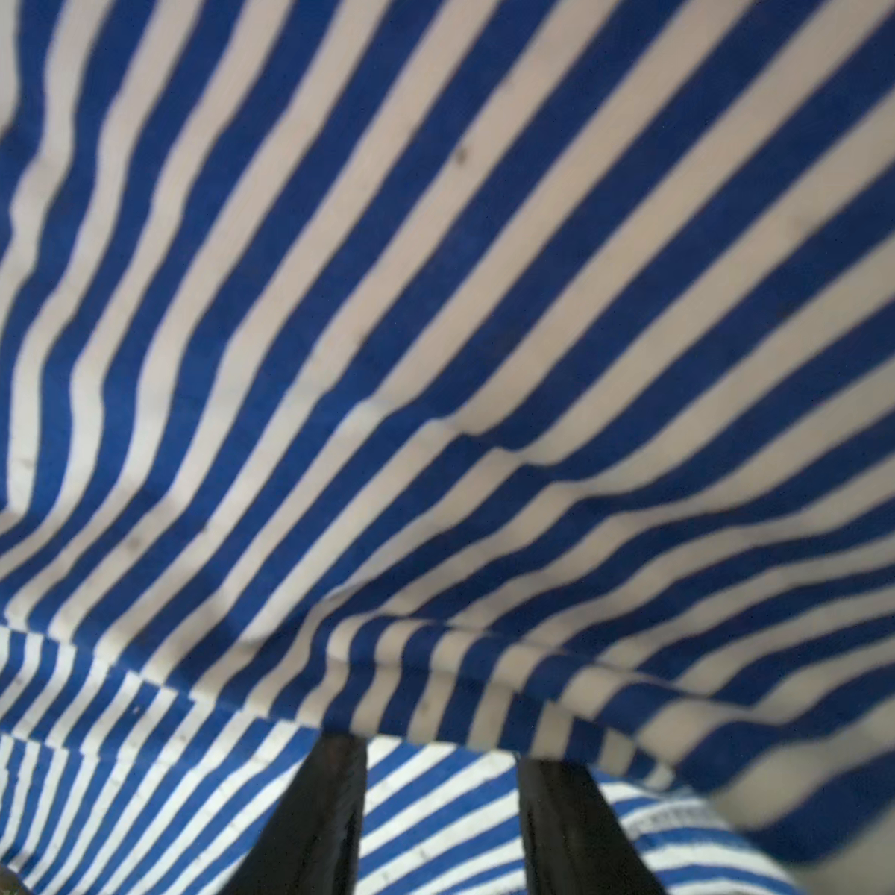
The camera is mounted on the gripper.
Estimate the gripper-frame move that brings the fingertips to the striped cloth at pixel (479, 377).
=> 0.5 centimeters right, 6.1 centimeters up, 1.3 centimeters forward.
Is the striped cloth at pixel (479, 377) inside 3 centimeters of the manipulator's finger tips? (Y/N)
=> N.
